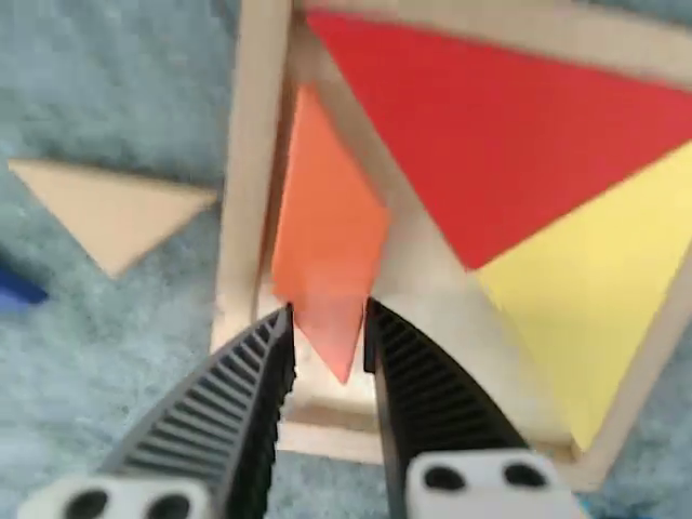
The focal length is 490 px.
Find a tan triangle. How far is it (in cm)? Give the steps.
Pixel: (119, 213)
Opposite edges: (96, 262), (113, 173)
Size in pixels = √((113 − 96)² + (262 − 173)²) = 91 px
Actual size ≈ 2.3 cm
Depth = focal length × actual size / size in pixels = 490 × 2.3 / 91 = 12.4 cm
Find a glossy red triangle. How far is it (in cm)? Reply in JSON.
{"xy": [505, 137], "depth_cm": 11.3}
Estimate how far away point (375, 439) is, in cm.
15.1
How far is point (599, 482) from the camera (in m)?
0.15
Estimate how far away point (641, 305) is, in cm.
13.1
